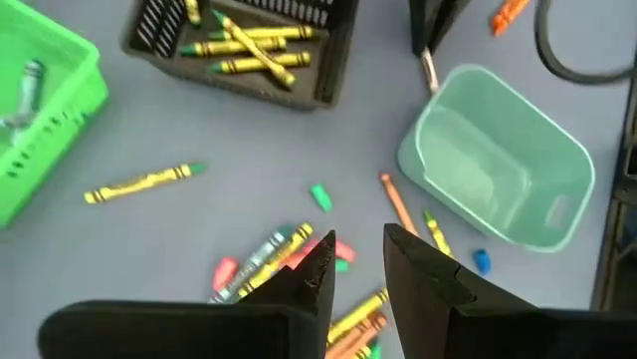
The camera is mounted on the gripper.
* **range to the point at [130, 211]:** 0.25 m
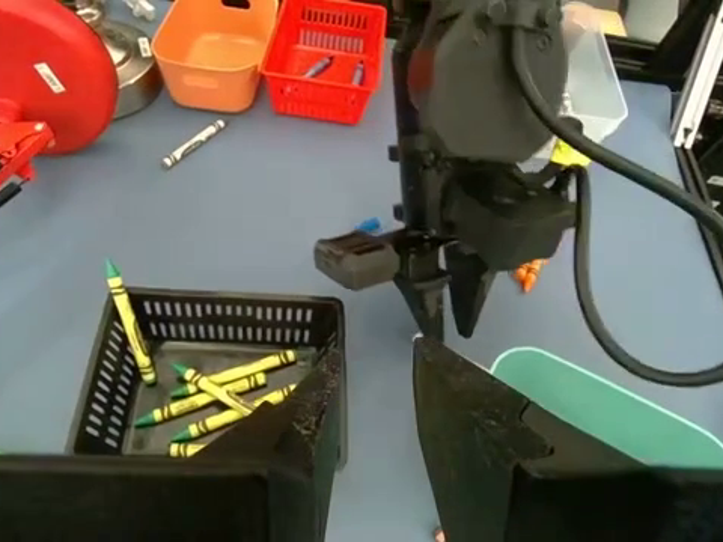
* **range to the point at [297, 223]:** 0.42 m
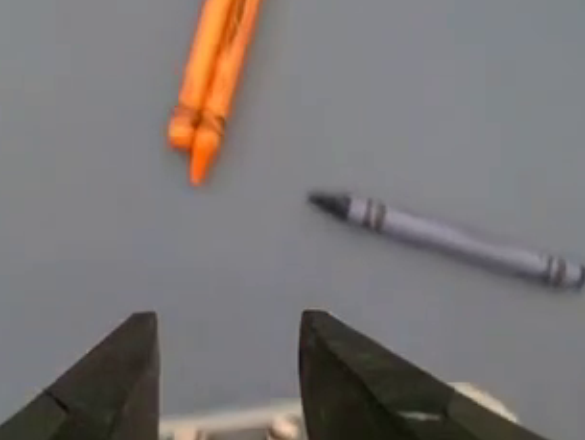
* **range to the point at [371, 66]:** 0.23 m
